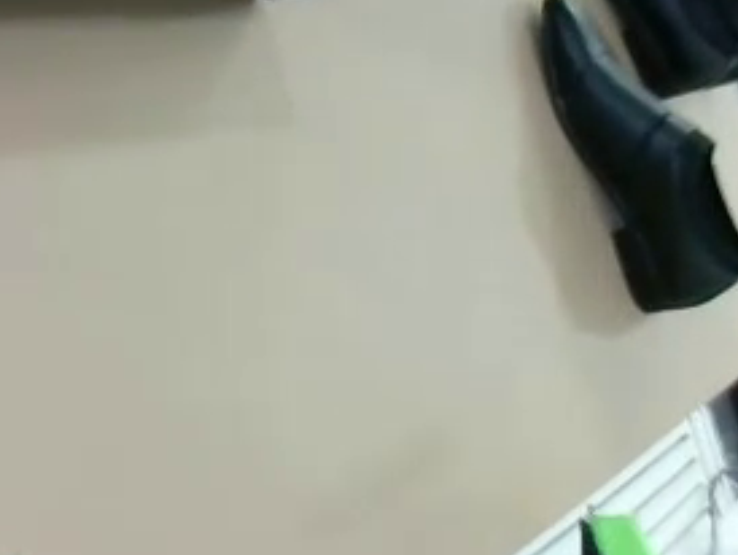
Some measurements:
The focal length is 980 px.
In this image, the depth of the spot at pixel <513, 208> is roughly 27.1 in.
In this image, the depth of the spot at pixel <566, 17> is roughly 29.5 in.
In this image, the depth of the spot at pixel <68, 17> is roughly 18.4 in.
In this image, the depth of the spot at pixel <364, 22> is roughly 24.7 in.
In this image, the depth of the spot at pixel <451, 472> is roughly 22.7 in.
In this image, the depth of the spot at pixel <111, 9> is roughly 19.2 in.
